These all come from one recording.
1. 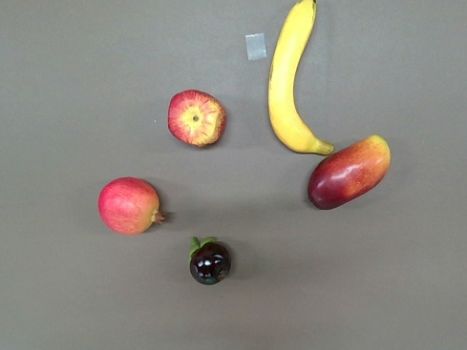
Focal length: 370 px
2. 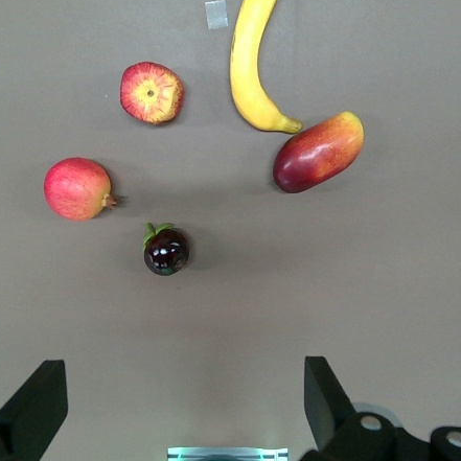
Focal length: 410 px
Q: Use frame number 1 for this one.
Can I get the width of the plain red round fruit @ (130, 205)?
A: Around 7.9 cm.
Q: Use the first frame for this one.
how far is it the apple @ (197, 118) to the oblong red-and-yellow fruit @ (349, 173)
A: Around 19.8 cm.
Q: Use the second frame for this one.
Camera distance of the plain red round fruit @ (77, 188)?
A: Around 46.9 cm.
